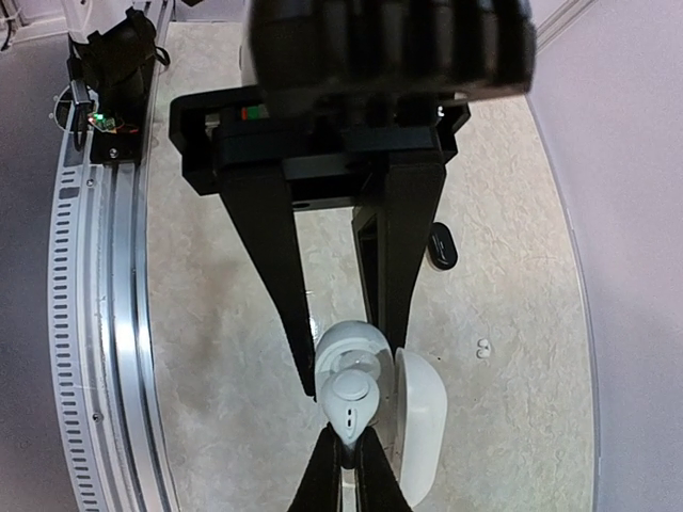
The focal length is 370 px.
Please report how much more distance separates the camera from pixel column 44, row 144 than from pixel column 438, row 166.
Approximately 24.6 cm.

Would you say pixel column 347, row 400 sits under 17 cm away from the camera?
yes

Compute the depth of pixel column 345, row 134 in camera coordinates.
It's roughly 10.4 cm from the lens.

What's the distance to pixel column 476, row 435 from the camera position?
It's 45.2 cm away.

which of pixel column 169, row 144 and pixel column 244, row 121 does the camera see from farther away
Pixel column 169, row 144 is farther.

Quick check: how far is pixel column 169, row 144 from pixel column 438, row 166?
41.0 cm or so.

